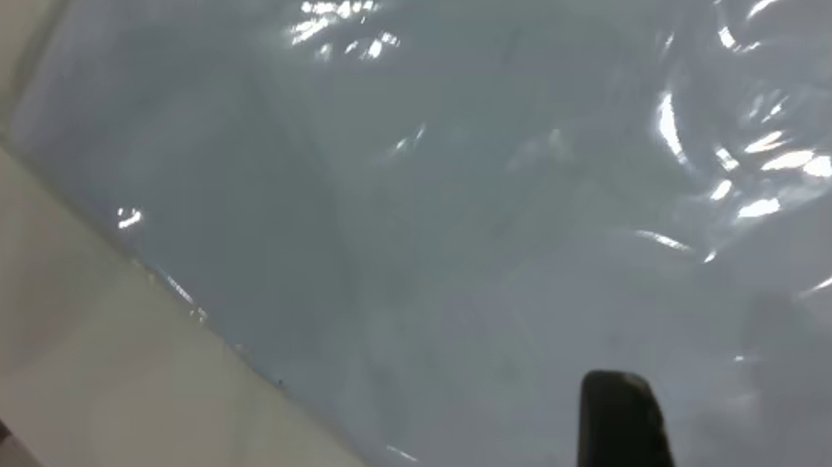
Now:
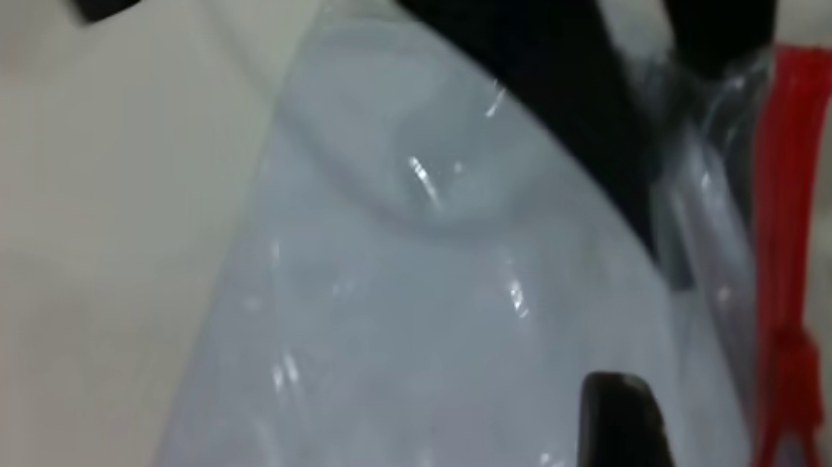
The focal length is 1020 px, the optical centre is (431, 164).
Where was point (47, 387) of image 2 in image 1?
[35, 148]
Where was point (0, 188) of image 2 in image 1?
out of view
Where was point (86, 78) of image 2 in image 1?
out of view
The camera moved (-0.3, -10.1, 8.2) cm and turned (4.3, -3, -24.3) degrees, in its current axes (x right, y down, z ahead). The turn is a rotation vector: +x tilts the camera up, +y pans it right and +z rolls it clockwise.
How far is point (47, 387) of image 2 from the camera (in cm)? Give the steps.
Same point in image 1: (35, 148)
Lens distortion: small
Without the rotation = (35, 148) rotated by (-4.3, 3, 24.3) degrees = (120, 75)
Parallax in y = 75 − 387 = -312 px
Pixels from centre = 75 − 164 = -89 px
Depth = (focal length × move down − pixels from centre × move ahead) ÷ parallax = (1020 × (-10.1) − (-89) × 8.2) ÷ (-312) = (-10302 − (-729.8)) ÷ (-312) = -9572.2 ÷ (-312) = 30.7 cm
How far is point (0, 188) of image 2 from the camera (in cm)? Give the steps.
Same point in image 1: out of view, so can't triangulate
Estimated depth ≈ 34.0 cm
